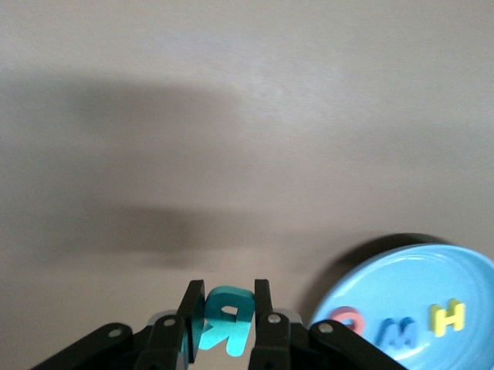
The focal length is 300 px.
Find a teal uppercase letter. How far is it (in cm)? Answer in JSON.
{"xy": [230, 327], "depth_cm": 14.5}
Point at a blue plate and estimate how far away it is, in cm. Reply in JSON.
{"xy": [419, 301], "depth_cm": 27.7}
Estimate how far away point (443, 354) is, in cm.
29.6
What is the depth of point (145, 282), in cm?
24.0
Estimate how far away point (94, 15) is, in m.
0.185
